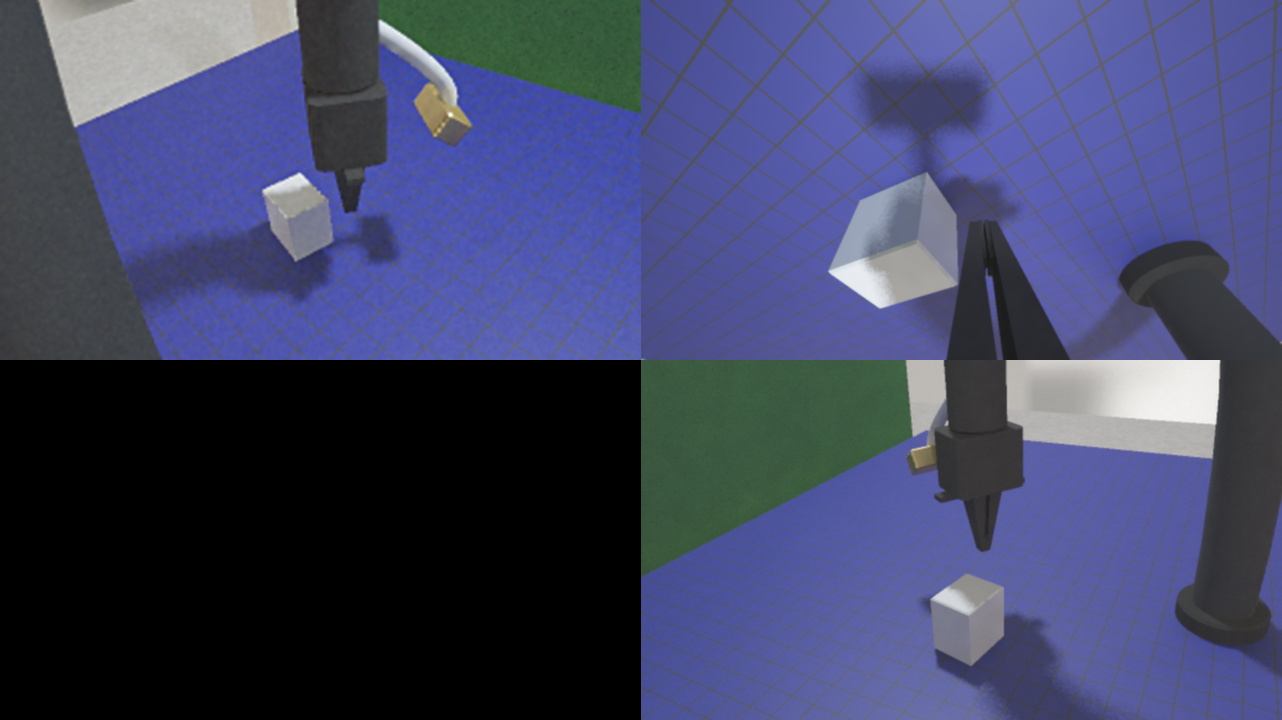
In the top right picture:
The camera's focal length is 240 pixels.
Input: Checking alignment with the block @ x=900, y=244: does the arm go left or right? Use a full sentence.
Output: The lateral correction needed for the block @ x=900, y=244 is to the left.
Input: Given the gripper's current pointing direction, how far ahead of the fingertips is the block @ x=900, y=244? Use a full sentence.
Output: Moving straight along its axis, the tool tip reaches the level of the block @ x=900, y=244 after 1.2 centimeters.
